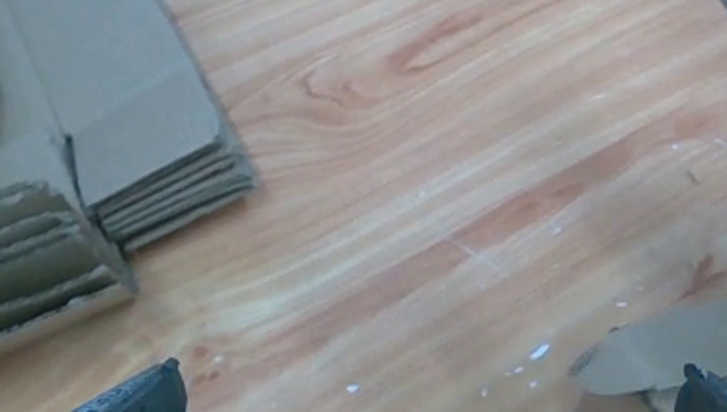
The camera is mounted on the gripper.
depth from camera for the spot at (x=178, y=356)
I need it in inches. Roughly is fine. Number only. 12
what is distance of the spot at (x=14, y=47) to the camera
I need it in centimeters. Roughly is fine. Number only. 38
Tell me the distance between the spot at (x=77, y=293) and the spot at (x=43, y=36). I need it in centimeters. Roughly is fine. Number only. 15
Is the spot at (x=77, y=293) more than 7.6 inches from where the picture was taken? yes
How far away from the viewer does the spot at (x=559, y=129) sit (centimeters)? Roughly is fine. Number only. 36
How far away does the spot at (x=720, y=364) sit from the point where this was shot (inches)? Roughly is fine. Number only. 8
